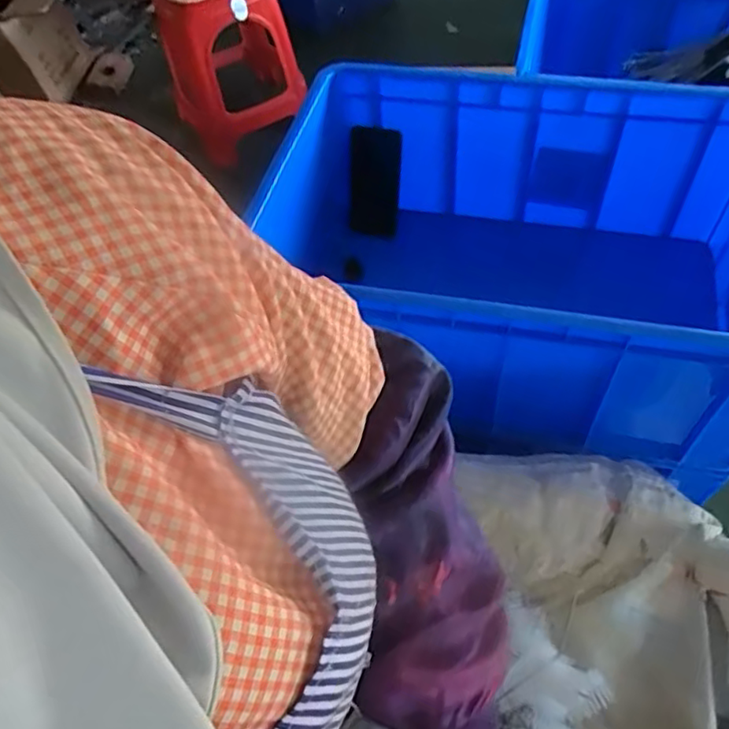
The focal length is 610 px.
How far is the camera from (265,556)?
0.232m

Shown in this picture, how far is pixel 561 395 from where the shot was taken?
2.189 ft

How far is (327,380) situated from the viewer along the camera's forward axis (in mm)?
324

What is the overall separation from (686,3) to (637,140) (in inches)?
28.57

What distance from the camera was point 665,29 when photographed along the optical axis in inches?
53.12

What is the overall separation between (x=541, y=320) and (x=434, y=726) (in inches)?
14.62

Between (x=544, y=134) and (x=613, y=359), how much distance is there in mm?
408

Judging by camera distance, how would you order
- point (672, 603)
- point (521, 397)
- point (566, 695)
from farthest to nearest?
point (521, 397) → point (672, 603) → point (566, 695)

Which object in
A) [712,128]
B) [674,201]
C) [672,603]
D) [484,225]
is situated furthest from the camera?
[484,225]

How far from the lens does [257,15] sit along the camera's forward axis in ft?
5.825

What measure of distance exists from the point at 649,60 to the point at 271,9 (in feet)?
3.440

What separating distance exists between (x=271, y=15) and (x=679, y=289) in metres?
1.471

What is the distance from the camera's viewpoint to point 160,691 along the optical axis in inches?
6.43

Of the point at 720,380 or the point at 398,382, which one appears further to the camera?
the point at 720,380

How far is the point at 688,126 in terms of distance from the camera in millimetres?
786

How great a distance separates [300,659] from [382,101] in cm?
83.0

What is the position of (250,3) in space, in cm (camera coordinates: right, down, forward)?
(-32.1, -102.4, 174.3)

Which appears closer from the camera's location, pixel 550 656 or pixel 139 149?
pixel 139 149

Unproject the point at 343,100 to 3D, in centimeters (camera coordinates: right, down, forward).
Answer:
(-3.0, -38.9, 89.9)

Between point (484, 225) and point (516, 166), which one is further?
point (484, 225)

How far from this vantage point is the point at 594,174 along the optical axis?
880 mm

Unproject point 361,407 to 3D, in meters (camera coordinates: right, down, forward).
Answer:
(-0.001, 0.024, 0.342)

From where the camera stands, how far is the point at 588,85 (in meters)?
0.795
